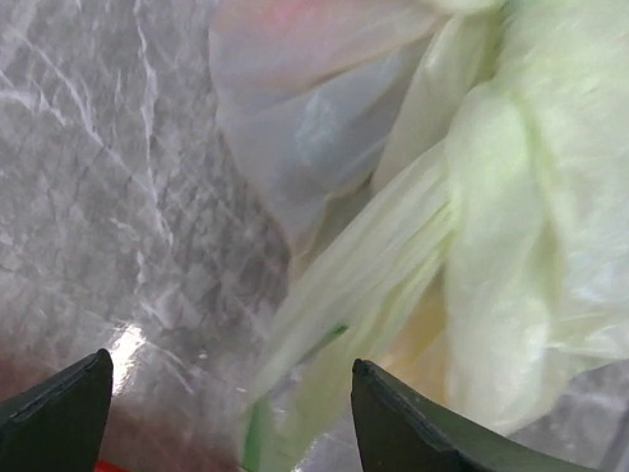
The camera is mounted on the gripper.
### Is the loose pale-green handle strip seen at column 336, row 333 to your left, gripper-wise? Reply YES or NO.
NO

